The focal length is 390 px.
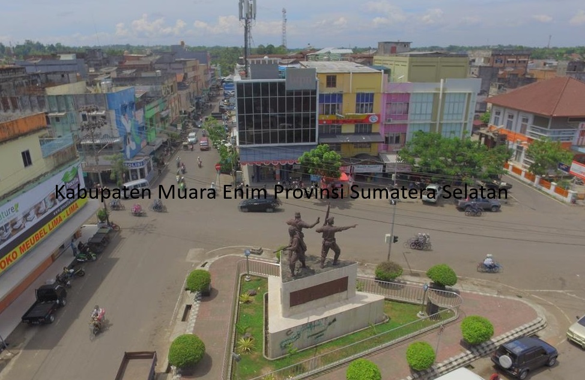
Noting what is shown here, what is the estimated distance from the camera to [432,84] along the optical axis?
38.7 meters

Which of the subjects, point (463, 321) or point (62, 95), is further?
point (62, 95)

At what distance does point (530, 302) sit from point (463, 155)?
660 inches

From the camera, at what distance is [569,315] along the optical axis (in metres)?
19.1

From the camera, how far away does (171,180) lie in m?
40.5

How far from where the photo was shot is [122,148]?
125 feet

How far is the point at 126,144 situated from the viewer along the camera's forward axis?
38844mm

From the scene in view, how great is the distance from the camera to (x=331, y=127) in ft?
128

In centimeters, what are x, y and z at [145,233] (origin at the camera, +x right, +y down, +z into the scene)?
(-1065, 318, 2811)

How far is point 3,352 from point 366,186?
29944 millimetres

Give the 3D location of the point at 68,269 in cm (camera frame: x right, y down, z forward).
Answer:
(-1286, 458, 2223)

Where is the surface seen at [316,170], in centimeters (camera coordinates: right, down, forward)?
(205, -167, 3262)

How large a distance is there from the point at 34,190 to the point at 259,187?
66.4 feet

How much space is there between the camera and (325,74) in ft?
122

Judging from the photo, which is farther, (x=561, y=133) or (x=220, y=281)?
(x=561, y=133)

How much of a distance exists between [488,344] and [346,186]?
65.6 ft

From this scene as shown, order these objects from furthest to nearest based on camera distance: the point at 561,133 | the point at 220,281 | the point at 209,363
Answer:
1. the point at 561,133
2. the point at 220,281
3. the point at 209,363

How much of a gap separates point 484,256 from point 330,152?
1380 centimetres

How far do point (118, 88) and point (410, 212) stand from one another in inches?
1350

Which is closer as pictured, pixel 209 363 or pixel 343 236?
pixel 209 363

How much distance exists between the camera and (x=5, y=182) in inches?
770

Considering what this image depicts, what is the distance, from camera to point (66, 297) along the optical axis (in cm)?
2069

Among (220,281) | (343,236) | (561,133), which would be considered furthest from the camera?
(561,133)
